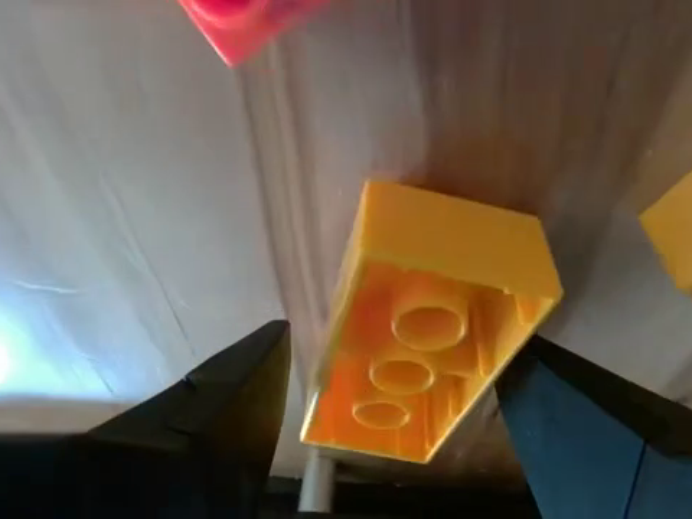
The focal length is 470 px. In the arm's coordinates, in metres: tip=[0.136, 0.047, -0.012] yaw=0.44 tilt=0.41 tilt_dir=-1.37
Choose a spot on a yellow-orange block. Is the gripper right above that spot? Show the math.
Yellow-orange block: at (433, 339)
Going straight down, the gripper lands at: (399, 345)
Offset right in the picture ≈ 0.005 m
Offset up in the picture ≈ 0.025 m
Picture right, in the arm's axes = (cos(yaw), sin(yaw)) = (cos(0.44), sin(0.44)) = (0.905, 0.426)
Picture up, in the arm's axes = (-sin(yaw), cos(yaw)) = (-0.426, 0.905)
Move = offset right × picture right + offset up × picture up = 0.005 × (0.905, 0.426) + 0.025 × (-0.426, 0.905) = (-0.006, 0.025) m
Goal = tip + move = (0.136, 0.047) + (-0.006, 0.025) = (0.130, 0.072) m
Distance to move = √((-0.006)² + 0.025²) = 0.026 m
Lined up (within 0.02 m)? 0.026 ≥ 0.02, so no
